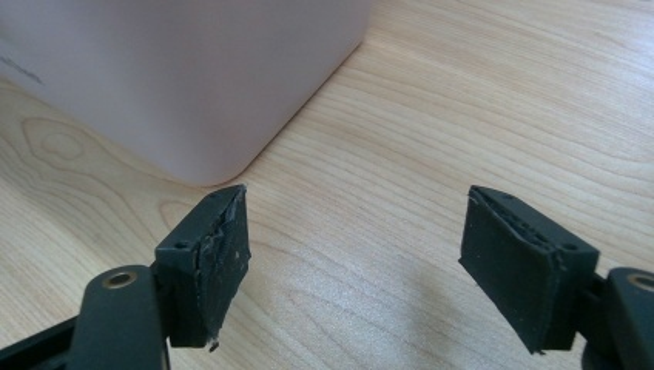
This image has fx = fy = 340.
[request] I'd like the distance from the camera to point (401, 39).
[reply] 20.1 cm
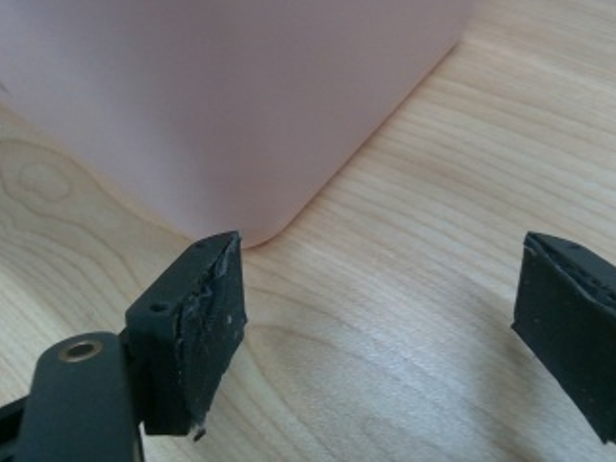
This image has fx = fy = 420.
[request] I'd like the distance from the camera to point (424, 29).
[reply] 13.7 cm
